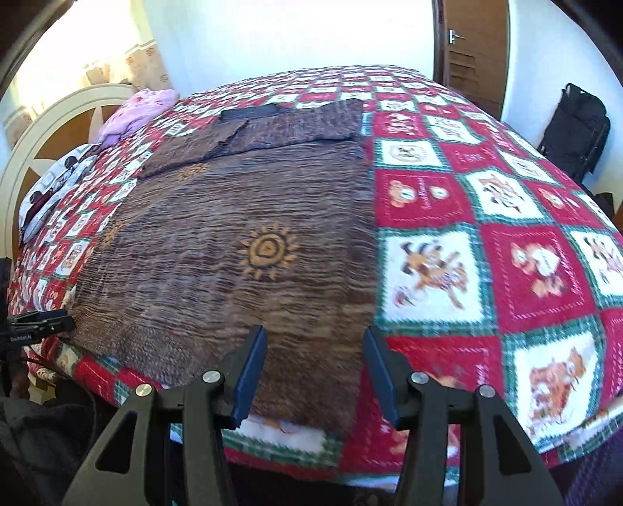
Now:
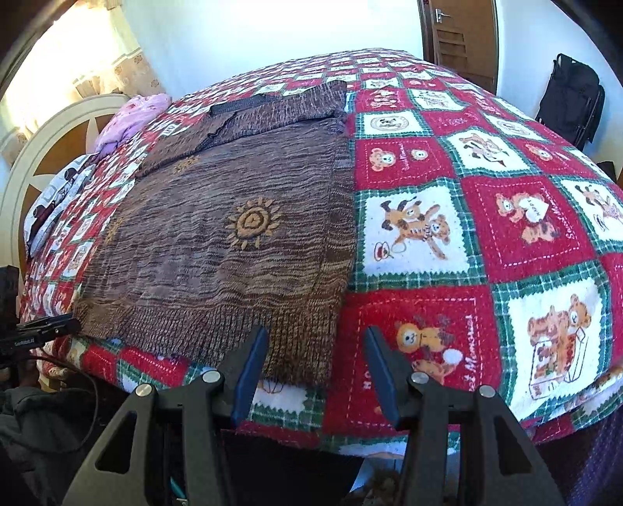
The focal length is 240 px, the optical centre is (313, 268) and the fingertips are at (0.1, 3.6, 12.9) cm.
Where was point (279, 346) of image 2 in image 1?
[300, 390]
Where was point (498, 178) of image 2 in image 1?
[514, 226]
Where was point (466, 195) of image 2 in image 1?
[484, 244]
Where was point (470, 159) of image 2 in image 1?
[489, 203]
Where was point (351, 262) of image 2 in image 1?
[372, 307]
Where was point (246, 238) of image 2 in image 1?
[260, 268]
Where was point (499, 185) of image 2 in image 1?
[515, 234]
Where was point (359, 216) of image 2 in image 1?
[379, 257]
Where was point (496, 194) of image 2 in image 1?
[511, 243]
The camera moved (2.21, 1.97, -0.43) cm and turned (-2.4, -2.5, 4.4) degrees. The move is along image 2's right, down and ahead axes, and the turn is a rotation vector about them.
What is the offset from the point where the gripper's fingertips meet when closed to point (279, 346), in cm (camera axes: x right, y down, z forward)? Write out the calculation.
Match in image 1: (300, 390)
Lens distortion: small
Corrected for the turn = (300, 390) rotated by (2.4, 2.5, -4.4) degrees = (319, 378)
Parallax in x = 319 - 279 = 40 px
Pixels from centre = 319 - 313 = 6 px
Depth = (focal length * move right - pixels from centre * move ahead) / parallax = (240 * 2.21 - 6 * (-0.43)) / 40 = (530.4 - (-2.58)) / 40 = 532.98 / 40 = 13.3 cm
Right of the camera ~ -2.0 cm
Down from the camera ~ 4.6 cm
Offset = (right, down, depth) - fingertips = (-2.0, 4.6, 13.3) - (0.1, 3.6, 12.9) = (-2.1, 1.0, 0.4) cm
Is that point where the fingertips would close? maybe
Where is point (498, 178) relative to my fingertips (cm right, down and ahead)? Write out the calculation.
Match in image 1: (514, 226)
Lens distortion: too large to triangulate
Estimated depth ~ 15.0 cm
Right of the camera ~ 15.9 cm
Down from the camera ~ -7.7 cm
Offset = (right, down, depth) - fingertips = (15.9, -7.7, 15.0) - (0.1, 3.6, 12.9) = (15.8, -11.3, 2.1) cm
Is that point where the fingertips would close? no
